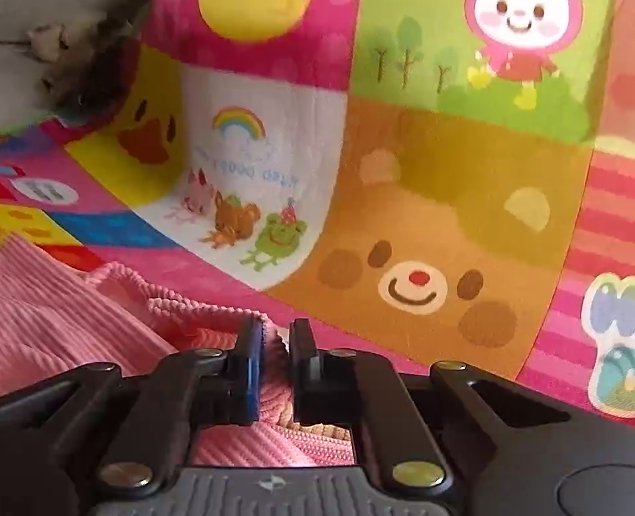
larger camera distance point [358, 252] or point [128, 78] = point [128, 78]
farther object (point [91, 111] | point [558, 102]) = point [91, 111]
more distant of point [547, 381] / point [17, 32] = point [17, 32]
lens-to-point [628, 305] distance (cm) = 27.4
